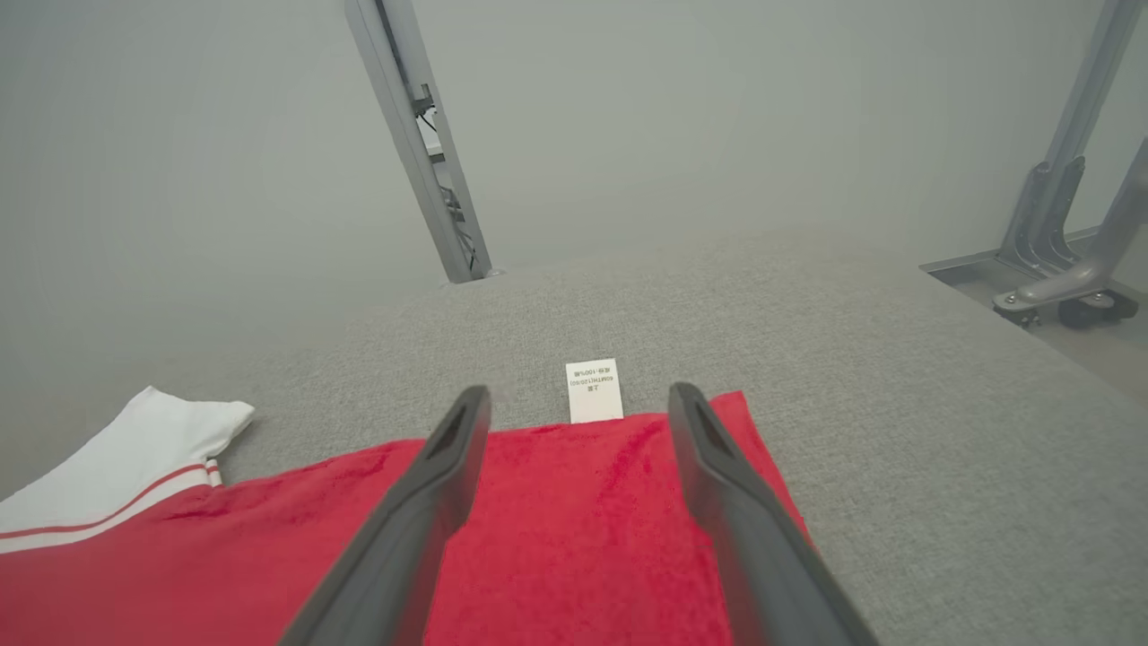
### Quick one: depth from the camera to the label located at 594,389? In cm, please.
20.6

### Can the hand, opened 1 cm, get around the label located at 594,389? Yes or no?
no

